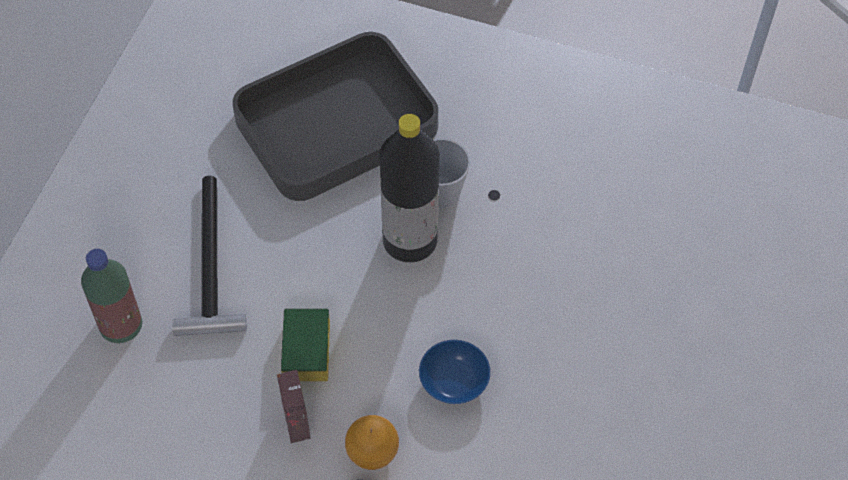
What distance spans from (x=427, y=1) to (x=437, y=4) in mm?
26

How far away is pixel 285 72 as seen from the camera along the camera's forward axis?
239.3 centimetres

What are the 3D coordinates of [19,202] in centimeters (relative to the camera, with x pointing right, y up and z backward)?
(-88.1, 8.2, -309.6)

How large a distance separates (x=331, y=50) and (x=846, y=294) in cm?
93.3

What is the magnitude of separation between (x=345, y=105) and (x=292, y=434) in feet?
2.035

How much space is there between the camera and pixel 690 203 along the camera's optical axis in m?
2.310

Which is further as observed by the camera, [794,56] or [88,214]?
[794,56]

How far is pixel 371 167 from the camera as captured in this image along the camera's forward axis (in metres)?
2.337

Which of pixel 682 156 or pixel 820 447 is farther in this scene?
pixel 682 156

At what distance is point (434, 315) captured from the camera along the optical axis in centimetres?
219.8

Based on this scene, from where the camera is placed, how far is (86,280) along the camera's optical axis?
2048 millimetres

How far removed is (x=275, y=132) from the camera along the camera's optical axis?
2.377 metres

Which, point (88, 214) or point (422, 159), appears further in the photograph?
point (88, 214)

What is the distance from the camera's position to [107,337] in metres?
2.160

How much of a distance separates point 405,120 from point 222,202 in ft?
1.431

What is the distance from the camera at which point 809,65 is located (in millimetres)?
3310

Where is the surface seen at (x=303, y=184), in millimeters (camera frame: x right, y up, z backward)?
(-192, 89, -2269)
